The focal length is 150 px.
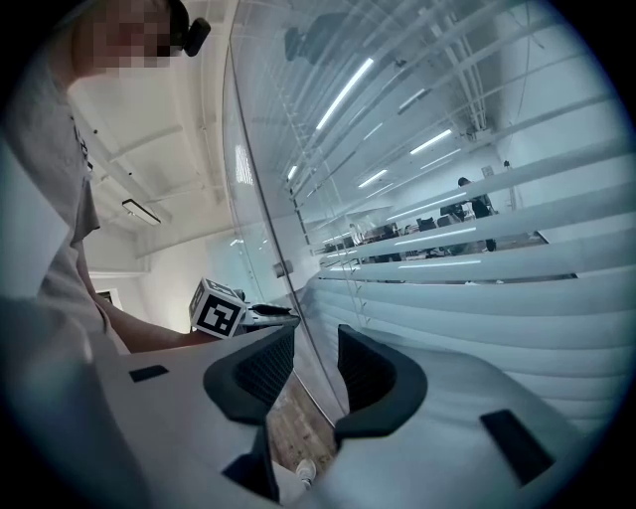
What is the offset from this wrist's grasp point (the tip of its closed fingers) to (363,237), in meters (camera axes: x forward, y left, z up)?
(0.041, -0.054, 0.068)

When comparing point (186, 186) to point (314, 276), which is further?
point (186, 186)

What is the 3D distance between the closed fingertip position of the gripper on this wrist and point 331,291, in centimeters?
12.8

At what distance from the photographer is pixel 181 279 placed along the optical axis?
10.604ft

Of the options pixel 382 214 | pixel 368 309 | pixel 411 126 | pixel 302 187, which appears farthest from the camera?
pixel 302 187

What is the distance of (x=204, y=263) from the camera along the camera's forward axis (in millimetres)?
3559

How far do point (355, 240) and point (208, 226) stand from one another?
15.978ft

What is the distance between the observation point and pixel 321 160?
16.6 centimetres

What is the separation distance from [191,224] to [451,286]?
513.8 cm

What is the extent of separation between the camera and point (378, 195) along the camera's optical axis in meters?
0.116

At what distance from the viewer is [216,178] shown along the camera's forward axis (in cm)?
299.3

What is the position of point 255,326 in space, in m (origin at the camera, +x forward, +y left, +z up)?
(0.235, 0.106, -0.132)

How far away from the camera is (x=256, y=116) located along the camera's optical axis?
28.4cm

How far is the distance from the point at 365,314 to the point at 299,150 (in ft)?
0.798

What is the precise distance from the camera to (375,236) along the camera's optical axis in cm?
13.3

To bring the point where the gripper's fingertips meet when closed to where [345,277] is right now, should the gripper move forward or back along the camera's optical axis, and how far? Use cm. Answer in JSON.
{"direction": "forward", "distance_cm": 8.5}

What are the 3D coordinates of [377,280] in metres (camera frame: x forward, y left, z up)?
(0.144, -0.062, -0.030)

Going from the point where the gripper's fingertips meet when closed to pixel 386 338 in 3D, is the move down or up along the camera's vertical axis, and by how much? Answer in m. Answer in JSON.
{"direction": "down", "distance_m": 0.046}

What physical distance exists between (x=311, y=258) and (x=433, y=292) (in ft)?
0.653

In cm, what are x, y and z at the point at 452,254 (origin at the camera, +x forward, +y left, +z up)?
(8.0, -9.1, -0.2)

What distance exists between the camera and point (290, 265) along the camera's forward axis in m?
0.296

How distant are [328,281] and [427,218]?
170 millimetres

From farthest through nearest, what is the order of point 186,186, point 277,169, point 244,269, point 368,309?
point 244,269 > point 186,186 > point 277,169 > point 368,309

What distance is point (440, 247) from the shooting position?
0.084 m

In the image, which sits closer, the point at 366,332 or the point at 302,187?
the point at 366,332

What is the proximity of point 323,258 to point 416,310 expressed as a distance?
147 mm
